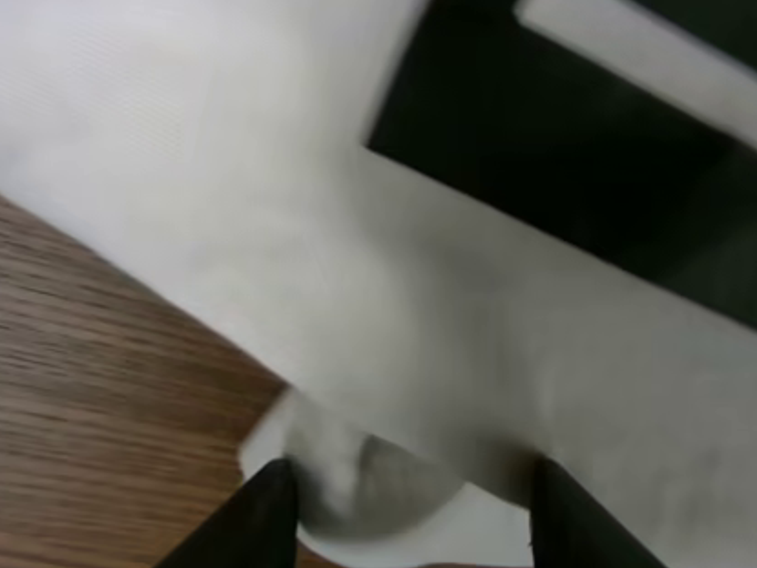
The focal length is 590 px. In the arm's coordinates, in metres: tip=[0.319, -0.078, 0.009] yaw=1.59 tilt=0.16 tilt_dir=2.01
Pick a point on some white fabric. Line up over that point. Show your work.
White fabric: at (145, 84)
Going straight down, the gripper lands at: (399, 421)
Error right in the picture ≈ -0.038 m
Error up in the picture ≈ 0.061 m
Picture right, in the arm's axes = (cos(yaw), sin(yaw)) = (cos(1.59), sin(1.59)) = (-0.019, 1.000)
Picture up, in the arm's axes = (-sin(yaw), cos(yaw)) = (-1.000, -0.019)
Move = error right · picture right + error up · picture up = -0.038 · (-0.019, 1.000) + 0.061 · (-1.000, -0.019) = (-0.060, -0.039) m
New position = tip + move = (0.319, -0.078) + (-0.060, -0.039) = (0.259, -0.117) m
Length of the move = √((-0.060)² + (-0.039)²) = 0.072 m
Lined up already (within 0.02 m)? 0.072 ≥ 0.02, so no
